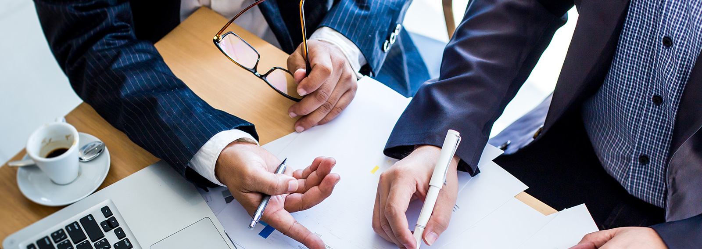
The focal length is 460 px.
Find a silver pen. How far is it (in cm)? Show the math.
Location: (265, 200)
Edges: (251, 229), (286, 158)
Span in the image = sqrt((286 - 251)^2 + (229 - 158)^2) = 79 px
Actual span ≈ 10.5 cm
Distance = focal length * actual span / span in the image = 460 * 10.5 / 79 = 61.1 cm
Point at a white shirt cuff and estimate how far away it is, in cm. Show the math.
Location: (213, 153)
Edges: (196, 171), (237, 128)
Span in the image = sqrt((237 - 196)^2 + (171 - 128)^2) = 59 px
Actual span ≈ 8.6 cm
Distance = focal length * actual span / span in the image = 460 * 8.6 / 59 = 67.1 cm
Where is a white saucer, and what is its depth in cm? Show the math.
Location: (69, 190)
Edges: (22, 193), (109, 164)
Span in the image = sqrt((109 - 22)^2 + (193 - 164)^2) = 92 px
Actual span ≈ 11.6 cm
Distance = focal length * actual span / span in the image = 460 * 11.6 / 92 = 58.0 cm
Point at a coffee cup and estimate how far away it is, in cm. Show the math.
Location: (55, 150)
Edges: (47, 124), (65, 183)
Span in the image = sqrt((65 - 47)^2 + (183 - 124)^2) = 62 px
Actual span ≈ 7.4 cm
Distance = focal length * actual span / span in the image = 460 * 7.4 / 62 = 54.9 cm
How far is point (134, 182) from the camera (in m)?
0.657
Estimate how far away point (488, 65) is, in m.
0.800
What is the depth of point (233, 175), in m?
0.654
